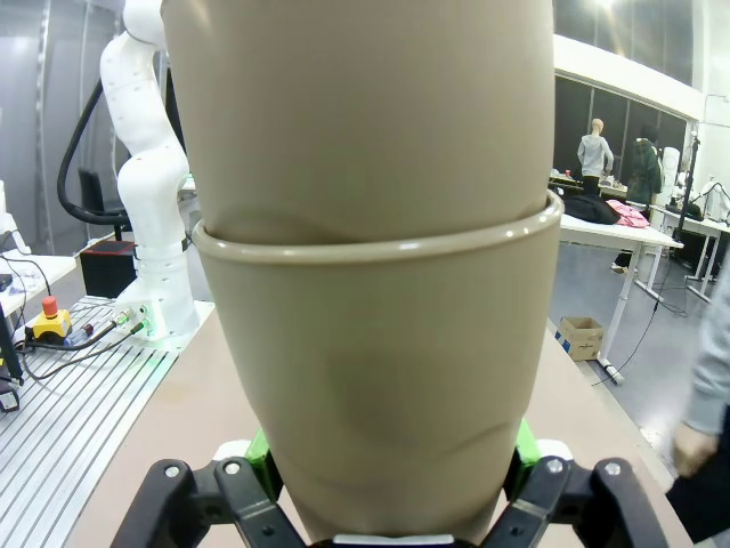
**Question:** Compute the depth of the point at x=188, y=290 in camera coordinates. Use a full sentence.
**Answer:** The camera sees the point at x=188, y=290 at a depth of 87.6 cm.

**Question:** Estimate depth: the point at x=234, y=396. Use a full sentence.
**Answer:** The point at x=234, y=396 appears at a camera distance of 47.6 cm.

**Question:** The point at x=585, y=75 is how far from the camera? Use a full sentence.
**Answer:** From the lens, the point at x=585, y=75 is about 511.3 cm away.

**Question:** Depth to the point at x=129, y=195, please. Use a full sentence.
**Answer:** The distance from the camera to the point at x=129, y=195 is 69.5 cm.

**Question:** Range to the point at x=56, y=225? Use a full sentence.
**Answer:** Seen from the camera, the point at x=56, y=225 lies at a depth of 343.3 cm.

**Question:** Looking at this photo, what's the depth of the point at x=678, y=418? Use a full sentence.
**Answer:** From the lens, the point at x=678, y=418 is about 169.6 cm away.

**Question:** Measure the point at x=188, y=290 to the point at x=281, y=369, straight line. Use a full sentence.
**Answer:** The Euclidean distance from the point at x=188, y=290 to the point at x=281, y=369 measures 89.2 cm.

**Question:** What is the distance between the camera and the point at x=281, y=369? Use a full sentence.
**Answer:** The distance from the camera to the point at x=281, y=369 comes out to 7.1 cm.

